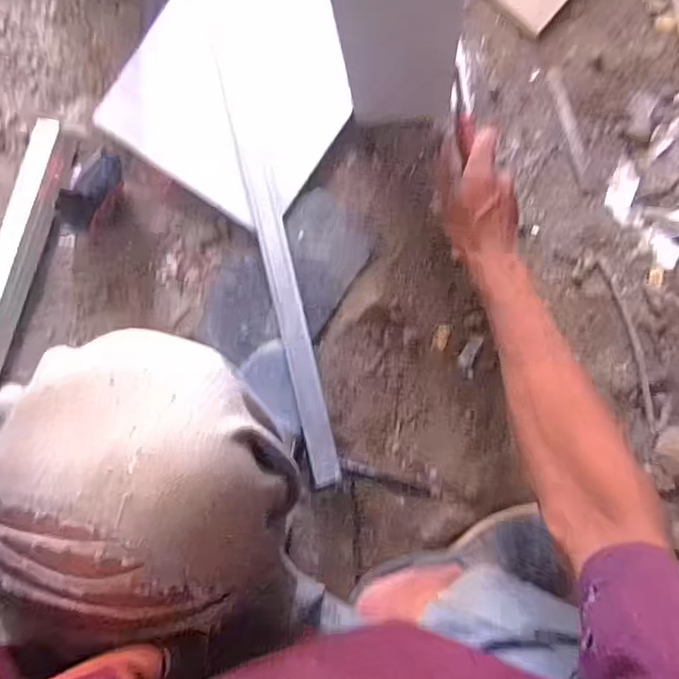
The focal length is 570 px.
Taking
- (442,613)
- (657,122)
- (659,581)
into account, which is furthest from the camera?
(657,122)

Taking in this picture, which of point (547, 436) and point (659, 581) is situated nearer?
point (659, 581)

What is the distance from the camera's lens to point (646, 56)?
23.57 inches

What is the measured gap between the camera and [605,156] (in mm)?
615

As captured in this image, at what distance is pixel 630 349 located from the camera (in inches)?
25.34

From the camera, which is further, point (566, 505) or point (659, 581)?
point (566, 505)

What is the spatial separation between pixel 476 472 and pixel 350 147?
390 mm

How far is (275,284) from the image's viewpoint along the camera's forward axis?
0.588 metres

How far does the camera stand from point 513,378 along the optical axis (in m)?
0.452

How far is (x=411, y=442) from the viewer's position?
2.174ft

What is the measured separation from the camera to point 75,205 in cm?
54.8

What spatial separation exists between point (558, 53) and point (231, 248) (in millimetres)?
425

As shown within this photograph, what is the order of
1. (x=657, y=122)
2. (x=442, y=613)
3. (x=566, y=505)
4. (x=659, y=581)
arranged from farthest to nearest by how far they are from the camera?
(x=657, y=122), (x=442, y=613), (x=566, y=505), (x=659, y=581)

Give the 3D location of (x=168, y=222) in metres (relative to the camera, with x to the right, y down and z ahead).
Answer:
(-0.186, -0.131, 0.616)

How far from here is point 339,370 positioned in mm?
647

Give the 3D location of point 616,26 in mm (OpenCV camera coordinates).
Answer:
(315, -354, 589)

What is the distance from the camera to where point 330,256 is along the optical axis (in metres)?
0.616

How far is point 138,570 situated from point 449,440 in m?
0.494

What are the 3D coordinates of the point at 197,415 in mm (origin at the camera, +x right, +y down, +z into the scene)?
(-54, 28, 227)

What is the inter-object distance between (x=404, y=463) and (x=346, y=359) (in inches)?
5.38

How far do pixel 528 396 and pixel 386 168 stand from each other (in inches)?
11.96

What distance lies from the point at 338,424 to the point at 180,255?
25.9 centimetres

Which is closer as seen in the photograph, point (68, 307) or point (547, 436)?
point (547, 436)
